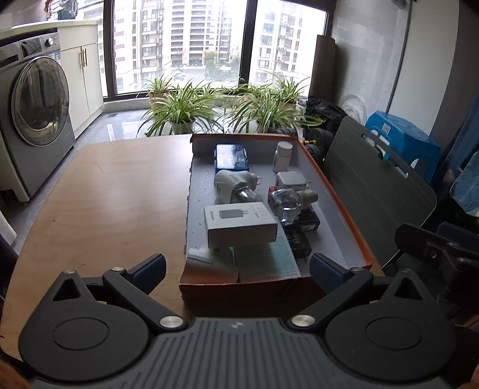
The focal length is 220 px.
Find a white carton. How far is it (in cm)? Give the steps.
Location: (241, 225)
Edge pixels: (205, 227), (276, 220)
Size in pixels = sqrt((276 - 205)^2 + (227 - 220)^2) = 71 px
Actual size: about 7.6 cm
Depth = focal length * actual size / size in pixels = 220 * 7.6 / 71 = 23.5 cm
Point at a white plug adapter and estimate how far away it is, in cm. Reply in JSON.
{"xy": [232, 185], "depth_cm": 31.1}
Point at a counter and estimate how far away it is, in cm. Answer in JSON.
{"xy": [105, 191], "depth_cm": 35.8}
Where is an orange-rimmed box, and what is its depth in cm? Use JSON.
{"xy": [335, 206], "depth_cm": 32.3}
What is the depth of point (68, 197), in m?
0.338
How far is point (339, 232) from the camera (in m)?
0.308
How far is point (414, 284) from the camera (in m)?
0.068
